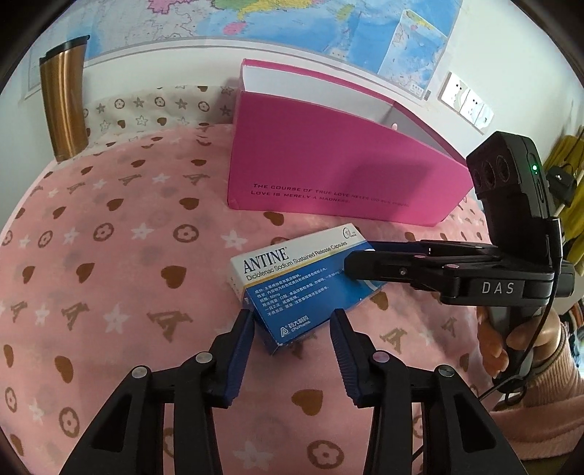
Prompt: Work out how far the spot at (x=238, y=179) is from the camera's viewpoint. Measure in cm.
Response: Roughly 16.8 centimetres.

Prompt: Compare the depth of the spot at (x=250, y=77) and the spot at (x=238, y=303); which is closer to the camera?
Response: the spot at (x=238, y=303)

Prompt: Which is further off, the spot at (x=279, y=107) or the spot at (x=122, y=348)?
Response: That would be the spot at (x=279, y=107).

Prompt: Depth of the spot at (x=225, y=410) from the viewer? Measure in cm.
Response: About 9.7 centimetres.

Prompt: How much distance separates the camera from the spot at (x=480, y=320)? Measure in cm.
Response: The depth is 18.5 centimetres.

